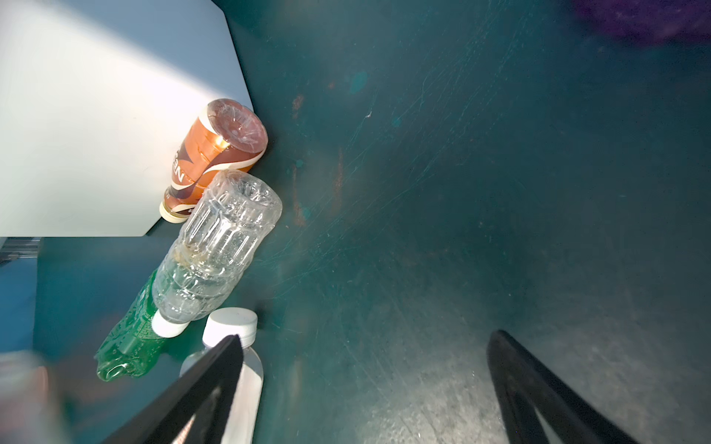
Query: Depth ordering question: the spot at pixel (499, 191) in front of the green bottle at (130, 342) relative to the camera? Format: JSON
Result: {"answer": true}
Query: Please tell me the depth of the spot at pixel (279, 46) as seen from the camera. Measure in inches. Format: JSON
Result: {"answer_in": 10.7}
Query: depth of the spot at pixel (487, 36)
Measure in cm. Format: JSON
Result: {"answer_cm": 16.5}
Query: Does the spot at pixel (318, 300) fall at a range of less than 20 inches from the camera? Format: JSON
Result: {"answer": true}
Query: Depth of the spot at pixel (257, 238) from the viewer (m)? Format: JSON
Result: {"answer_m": 0.197}
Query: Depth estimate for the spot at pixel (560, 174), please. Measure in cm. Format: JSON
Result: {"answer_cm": 13.6}
